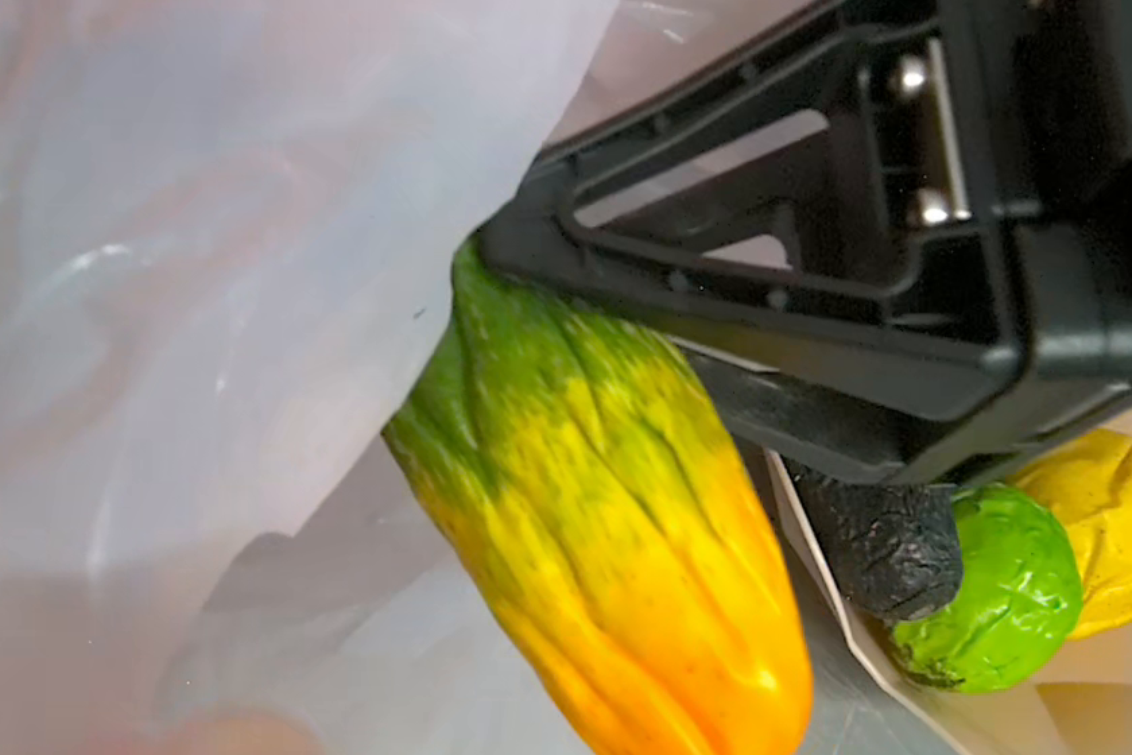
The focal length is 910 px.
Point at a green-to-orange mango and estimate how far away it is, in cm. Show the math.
Location: (558, 444)
Edges: (485, 598), (728, 436)
Size in pixels = √((728 - 485)² + (598 - 436)²) = 292 px
Physical size ≈ 4.4 cm
Depth = focal length · physical size / size in pixels = 910 · 4.4 / 292 = 13.7 cm
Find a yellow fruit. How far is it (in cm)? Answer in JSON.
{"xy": [1116, 488], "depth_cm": 33.0}
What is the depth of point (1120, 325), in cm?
12.6
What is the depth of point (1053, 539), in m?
0.30
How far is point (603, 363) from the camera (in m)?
0.14
